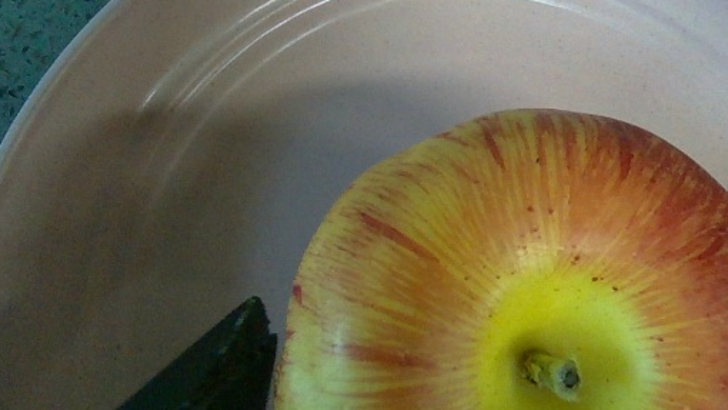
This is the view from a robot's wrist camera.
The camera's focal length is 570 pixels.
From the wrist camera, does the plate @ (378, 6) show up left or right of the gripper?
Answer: left
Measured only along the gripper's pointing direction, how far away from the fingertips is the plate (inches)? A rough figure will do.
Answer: about 3 inches
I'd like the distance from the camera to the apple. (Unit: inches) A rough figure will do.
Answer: about 3 inches
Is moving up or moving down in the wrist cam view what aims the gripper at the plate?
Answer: up
